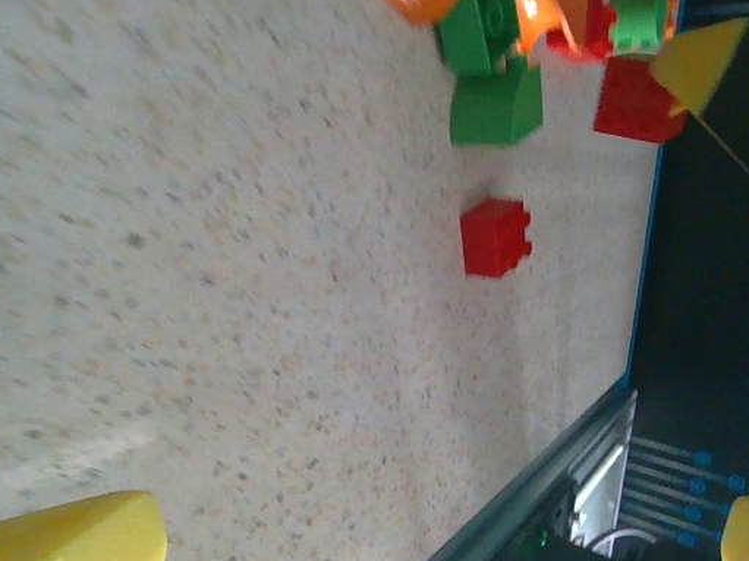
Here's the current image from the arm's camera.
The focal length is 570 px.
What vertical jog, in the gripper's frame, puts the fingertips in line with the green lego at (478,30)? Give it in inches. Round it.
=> up by 3
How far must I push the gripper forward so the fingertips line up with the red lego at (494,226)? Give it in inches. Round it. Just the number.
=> 8
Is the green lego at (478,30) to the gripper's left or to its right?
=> right
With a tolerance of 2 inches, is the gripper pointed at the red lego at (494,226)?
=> yes
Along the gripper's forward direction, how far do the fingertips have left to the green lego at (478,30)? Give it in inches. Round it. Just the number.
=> 7
